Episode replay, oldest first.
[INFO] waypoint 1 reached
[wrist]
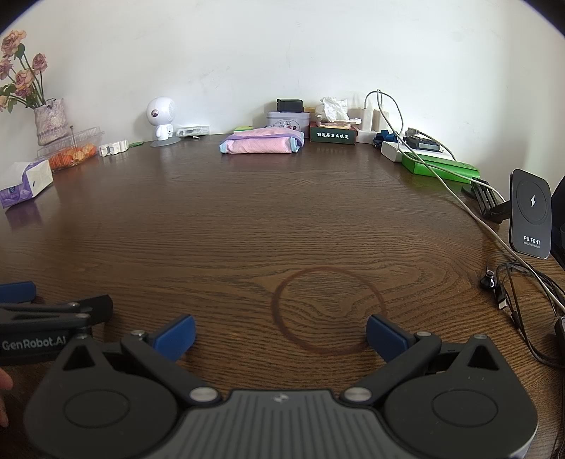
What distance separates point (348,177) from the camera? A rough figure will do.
I'd estimate 367 millimetres.

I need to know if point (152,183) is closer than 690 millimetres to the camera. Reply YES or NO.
YES

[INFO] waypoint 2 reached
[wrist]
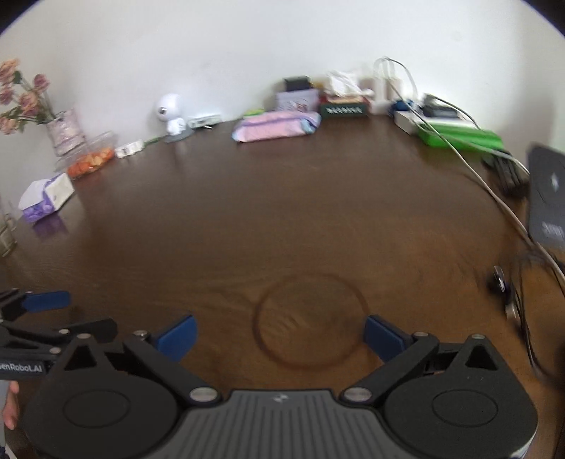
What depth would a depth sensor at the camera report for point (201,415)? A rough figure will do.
Roughly 47 millimetres from the viewpoint.

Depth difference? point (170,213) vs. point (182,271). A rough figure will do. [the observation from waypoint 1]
Point (170,213) sits 81 millimetres further back.

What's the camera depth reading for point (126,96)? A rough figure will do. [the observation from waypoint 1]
It's about 597 millimetres away.

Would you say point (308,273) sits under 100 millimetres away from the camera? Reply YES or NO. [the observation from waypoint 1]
NO

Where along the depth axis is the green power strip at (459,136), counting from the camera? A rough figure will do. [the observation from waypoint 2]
The camera is 322 millimetres from the green power strip at (459,136).

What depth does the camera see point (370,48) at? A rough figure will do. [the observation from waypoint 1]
The depth is 478 millimetres.

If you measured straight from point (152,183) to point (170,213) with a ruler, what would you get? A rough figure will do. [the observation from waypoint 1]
Best guess: 130 millimetres.

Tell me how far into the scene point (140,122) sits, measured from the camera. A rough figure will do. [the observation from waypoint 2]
That's 684 millimetres.

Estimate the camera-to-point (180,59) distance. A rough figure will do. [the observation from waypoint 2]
The depth is 535 millimetres.

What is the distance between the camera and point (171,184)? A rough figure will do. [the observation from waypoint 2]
It's 381 millimetres away.

